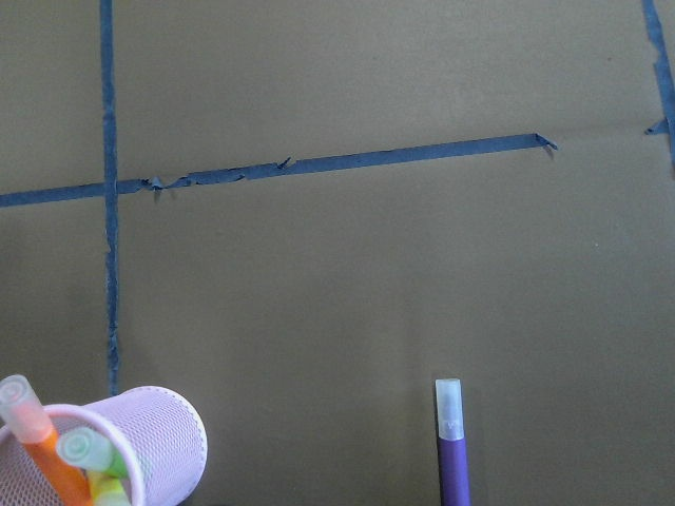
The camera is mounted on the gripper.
**How far does the surface at x=504, y=54 lie from the point of view of this shot? In centimetres, please. Digits only.**
34.5

**Quick one: depth of the surface at x=302, y=156? In centimetres, please. Digits only.**
34.9

**Need depth of the surface at x=375, y=57 from the camera. In centimetres, please. Digits only.**
35.4

**What distance is the surface at x=338, y=288 from the camera at? In centimetres, please. Digits only.**
33.4

**I'd like to know the distance between the surface at x=418, y=380 and the surface at x=455, y=191. In centimetres, please. Digits only.**
13.0

**Check whether the distance from the camera to the surface at x=457, y=280 exceeds 40 cm. Write 1 for yes and 0 for no.**
0

**If I'm looking through this camera, how far away is the surface at x=418, y=380? In centimetres, please. Digits only.**
32.1

**From this vantage point, how far off is the surface at x=455, y=191? In centimetres, please. Digits only.**
33.5

